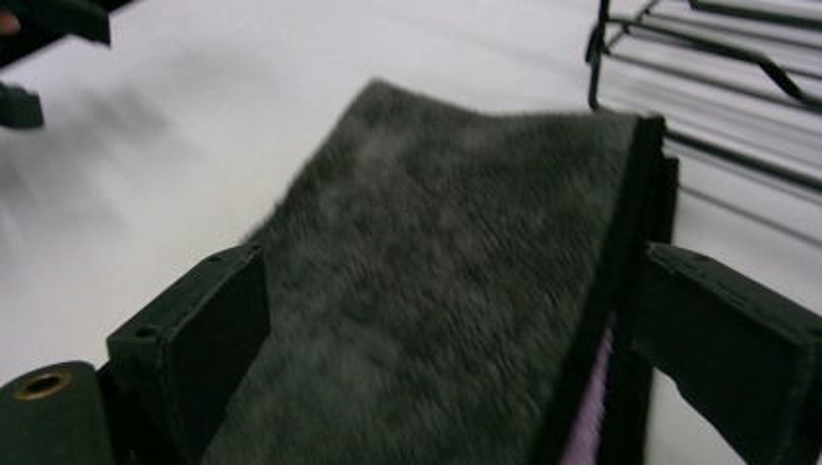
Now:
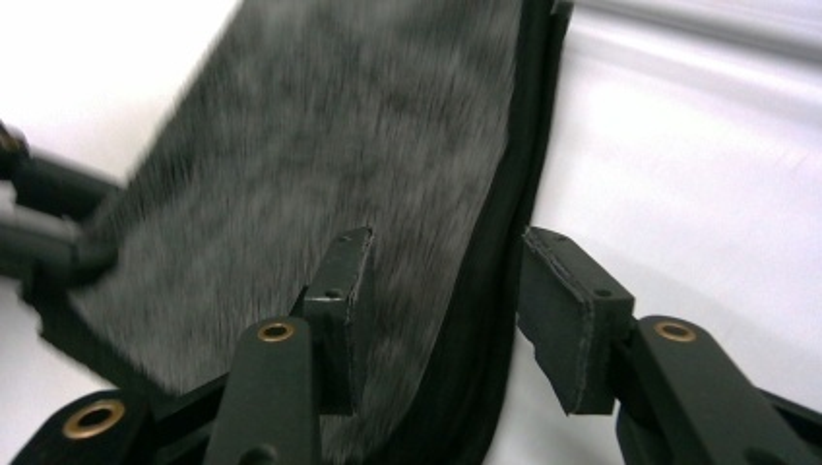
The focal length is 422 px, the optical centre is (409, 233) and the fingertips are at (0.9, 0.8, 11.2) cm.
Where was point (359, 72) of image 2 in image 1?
[441, 220]
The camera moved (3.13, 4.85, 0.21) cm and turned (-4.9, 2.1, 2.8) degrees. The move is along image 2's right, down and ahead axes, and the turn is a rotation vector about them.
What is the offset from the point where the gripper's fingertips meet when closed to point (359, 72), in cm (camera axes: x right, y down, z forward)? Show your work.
Match in image 1: (441, 220)
Lens distortion: small
Corrected for the turn = (441, 220) rotated by (4.9, -2.1, -2.8) degrees = (424, 183)
Parallax in y = 183 − 72 = 111 px
Pixels from centre = 183 − 233 = -50 px
Depth = (focal length × move down − pixels from centre × move ahead) / parallax = (422 × 4.85 − (-50) × 0.21) / 111 = (2046.7 − (-10.5)) / 111 = 2057.2 / 111 = 18.5 cm
Right of the camera = (x − centre x) × depth / focal length = (359 − 409) × 18.5 / 422 = -2.2 cm
Down from the camera = (y − centre y) × depth / focal length = (72 − 233) × 18.5 / 422 = -7.1 cm
From the fingertips = (right, down, depth) − fingertips = (-2.2, -7.1, 18.5) − (0.9, 0.8, 11.2) = (-3.1, -7.9, 7.3) cm
Between the fingers? no
